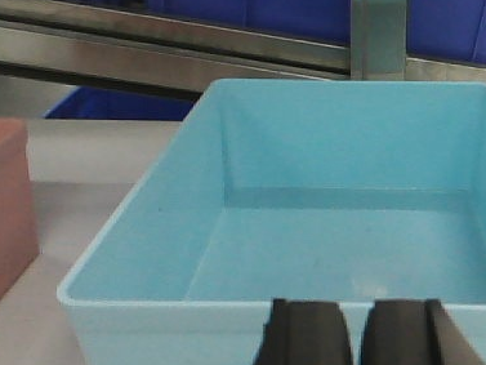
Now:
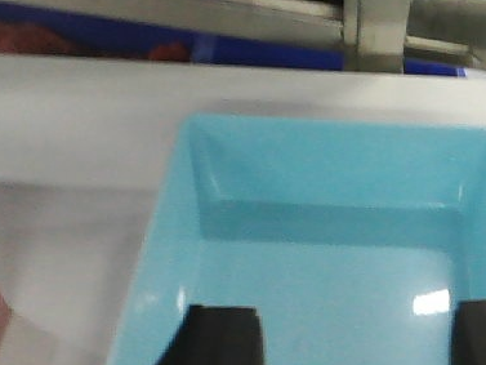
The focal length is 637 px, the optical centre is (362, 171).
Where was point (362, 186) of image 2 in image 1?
[369, 159]
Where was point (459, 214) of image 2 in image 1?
[458, 189]
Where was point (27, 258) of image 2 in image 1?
[58, 221]
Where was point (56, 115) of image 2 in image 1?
[96, 145]
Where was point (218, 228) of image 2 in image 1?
[237, 204]
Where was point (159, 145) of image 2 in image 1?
hidden
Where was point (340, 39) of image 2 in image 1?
hidden
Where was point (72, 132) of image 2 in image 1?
[110, 153]
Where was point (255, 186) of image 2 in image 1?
[273, 160]
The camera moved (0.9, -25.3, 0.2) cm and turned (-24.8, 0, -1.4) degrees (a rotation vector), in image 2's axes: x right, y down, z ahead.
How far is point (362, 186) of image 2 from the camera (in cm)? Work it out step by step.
Same point in image 1: (369, 159)
Lens distortion: small
Corrected for the turn = (369, 159) rotated by (24.8, 0, 1.4) degrees = (374, -138)
Shift in y = -138 - 186 = -324 px
Pixels from centre = -138 - 171 = -309 px
Depth = (focal length * move down - pixels from centre * move ahead) / shift = (637 * (-25.3) - (-309) * 0.2) / (-324) = (-16116.1 - (-61.8)) / (-324) = -16054.3 / (-324) = 49.6 cm
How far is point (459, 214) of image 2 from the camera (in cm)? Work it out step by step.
Same point in image 1: (458, 189)
Lens distortion: small
Corrected for the turn = (458, 189) rotated by (24.8, 0, 1.4) degrees = (469, -99)
Shift in y = -99 - 214 = -313 px
Pixels from centre = -99 - 171 = -270 px
Depth = (focal length * move down - pixels from centre * move ahead) / shift = (637 * (-25.3) - (-270) * 0.2) / (-313) = (-16116.1 - (-54)) / (-313) = -16062.1 / (-313) = 51.3 cm
